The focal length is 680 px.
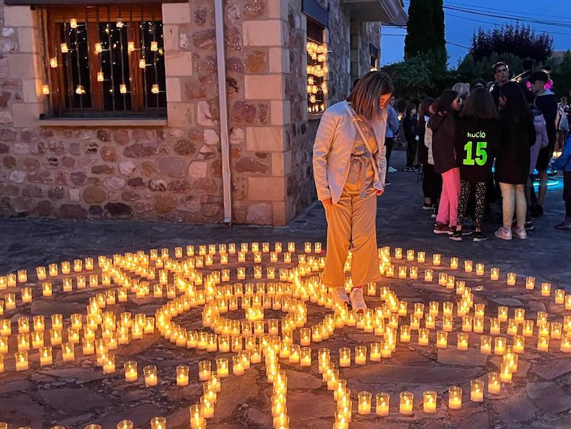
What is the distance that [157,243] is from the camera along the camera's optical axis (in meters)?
8.25

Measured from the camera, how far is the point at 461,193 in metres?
8.21

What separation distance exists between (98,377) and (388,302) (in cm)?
251

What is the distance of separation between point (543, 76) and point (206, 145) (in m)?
4.72

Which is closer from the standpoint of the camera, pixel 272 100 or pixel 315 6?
pixel 272 100

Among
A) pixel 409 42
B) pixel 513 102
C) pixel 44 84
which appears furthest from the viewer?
pixel 409 42

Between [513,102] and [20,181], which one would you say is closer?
[513,102]

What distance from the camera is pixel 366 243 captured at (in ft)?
18.7

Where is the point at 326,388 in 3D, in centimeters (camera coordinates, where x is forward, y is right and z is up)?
(424, 25, -108)

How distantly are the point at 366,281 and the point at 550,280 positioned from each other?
1.98 m

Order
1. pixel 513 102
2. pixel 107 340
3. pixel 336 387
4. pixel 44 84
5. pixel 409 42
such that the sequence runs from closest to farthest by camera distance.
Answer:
pixel 336 387
pixel 107 340
pixel 513 102
pixel 44 84
pixel 409 42

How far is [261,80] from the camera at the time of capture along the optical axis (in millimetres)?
8821

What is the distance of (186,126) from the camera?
9187 millimetres

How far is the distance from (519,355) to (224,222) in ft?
17.4

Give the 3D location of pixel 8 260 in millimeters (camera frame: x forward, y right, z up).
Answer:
(7580, -2948, -495)

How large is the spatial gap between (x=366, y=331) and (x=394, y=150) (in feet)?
53.9

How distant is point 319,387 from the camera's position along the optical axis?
14.0 feet

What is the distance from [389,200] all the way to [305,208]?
1636mm

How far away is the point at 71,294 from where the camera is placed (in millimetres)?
6384

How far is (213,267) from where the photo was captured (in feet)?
23.8

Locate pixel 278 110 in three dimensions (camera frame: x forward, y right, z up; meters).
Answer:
(8.86, -0.09, 1.34)

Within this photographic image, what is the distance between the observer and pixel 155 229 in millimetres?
9046

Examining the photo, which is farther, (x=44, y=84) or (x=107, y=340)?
(x=44, y=84)
